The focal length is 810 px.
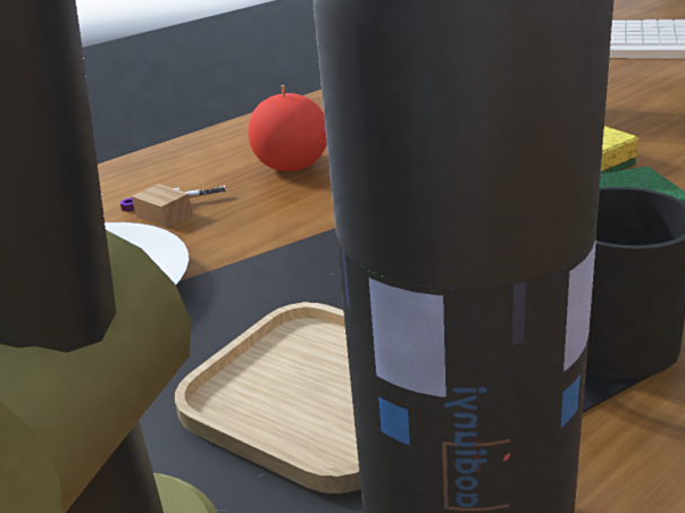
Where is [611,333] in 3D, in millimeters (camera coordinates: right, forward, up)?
(142, 425, -41)

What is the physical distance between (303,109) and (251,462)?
0.371m

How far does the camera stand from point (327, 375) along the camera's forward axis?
458 millimetres

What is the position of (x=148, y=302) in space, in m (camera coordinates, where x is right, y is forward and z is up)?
(-0.066, 0.277, -0.016)

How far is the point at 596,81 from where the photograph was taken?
0.226 m

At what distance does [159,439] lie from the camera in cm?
42.7

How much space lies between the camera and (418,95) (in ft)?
0.702

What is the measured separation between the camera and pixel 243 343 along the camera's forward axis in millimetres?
481

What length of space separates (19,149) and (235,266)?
377 mm

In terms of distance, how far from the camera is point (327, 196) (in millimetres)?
678

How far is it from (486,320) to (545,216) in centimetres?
3.7

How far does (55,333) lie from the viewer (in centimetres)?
23.9

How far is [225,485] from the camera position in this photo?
394 millimetres

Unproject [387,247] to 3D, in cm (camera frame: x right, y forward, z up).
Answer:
(1.4, 24.3, 0.3)

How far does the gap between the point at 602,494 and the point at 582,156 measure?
0.661 feet

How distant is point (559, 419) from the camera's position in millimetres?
276

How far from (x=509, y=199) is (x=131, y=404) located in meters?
0.138
